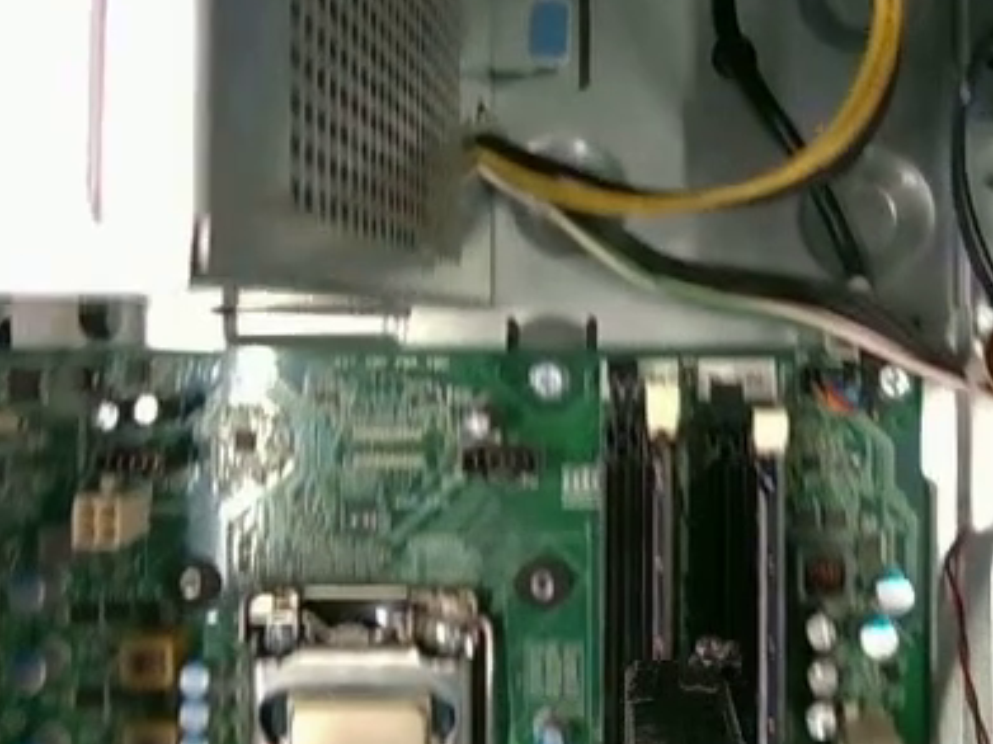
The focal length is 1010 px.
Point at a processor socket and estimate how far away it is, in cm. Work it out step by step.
Position in the image: (374, 676)
Opposite edges: (253, 718), (495, 708)
Span in pixels = sqrt((495 - 253)^2 + (718 - 708)^2) = 242 px
Real span: about 5.0 cm
Depth = focal length * real span / span in pixels = 1010 * 5.0 / 242 = 20.9 cm
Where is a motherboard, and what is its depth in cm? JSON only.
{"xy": [148, 610], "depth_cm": 21.5}
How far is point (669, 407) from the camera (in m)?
0.205
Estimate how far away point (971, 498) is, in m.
0.218
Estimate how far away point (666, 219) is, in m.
0.224
